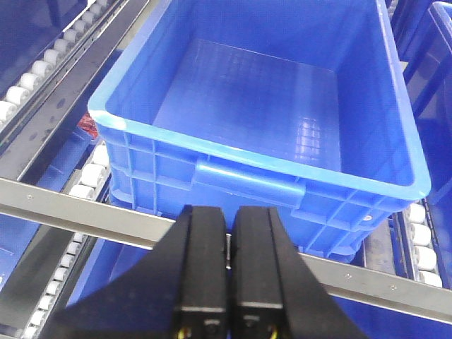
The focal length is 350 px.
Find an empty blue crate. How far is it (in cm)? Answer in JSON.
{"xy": [261, 98], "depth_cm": 59.4}
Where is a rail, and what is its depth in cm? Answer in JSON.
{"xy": [63, 208], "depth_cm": 42.4}
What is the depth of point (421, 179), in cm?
31.6
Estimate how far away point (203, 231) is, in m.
0.10
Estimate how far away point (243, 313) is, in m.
0.08
